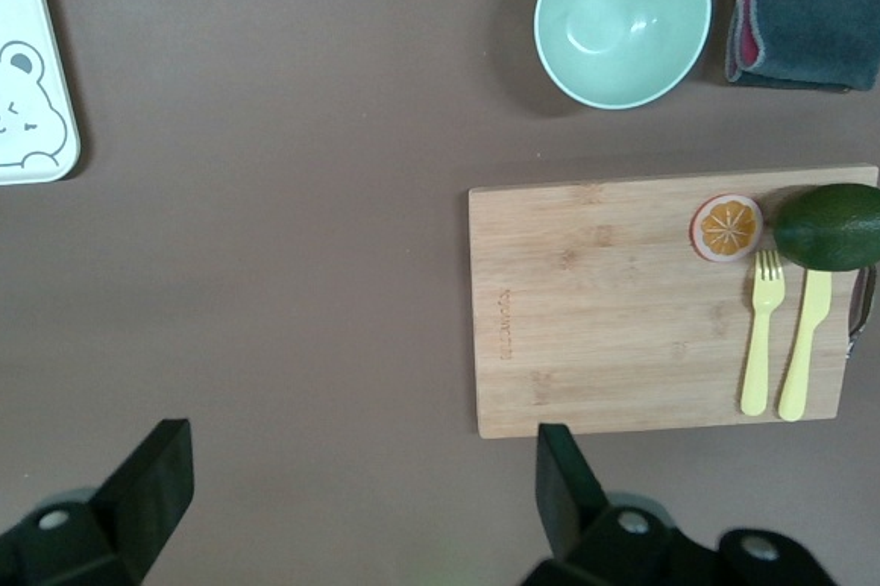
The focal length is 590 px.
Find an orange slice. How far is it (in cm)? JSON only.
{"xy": [724, 228], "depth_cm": 47.9}
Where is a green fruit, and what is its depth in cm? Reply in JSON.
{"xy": [835, 225], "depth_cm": 42.3}
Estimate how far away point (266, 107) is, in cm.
47.6
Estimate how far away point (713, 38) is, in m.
0.454
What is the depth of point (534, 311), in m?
0.508
